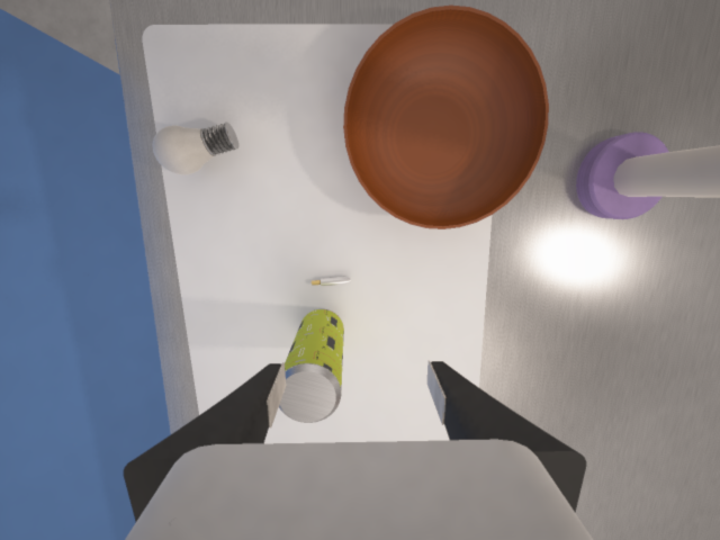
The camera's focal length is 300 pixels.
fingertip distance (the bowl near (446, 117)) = 11 in
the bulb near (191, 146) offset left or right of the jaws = left 6 in
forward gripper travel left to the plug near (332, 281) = 8 in
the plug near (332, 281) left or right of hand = left
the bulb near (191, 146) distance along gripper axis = 7 in
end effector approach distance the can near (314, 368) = 3 in
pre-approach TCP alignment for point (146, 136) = left 9 in, up 6 in
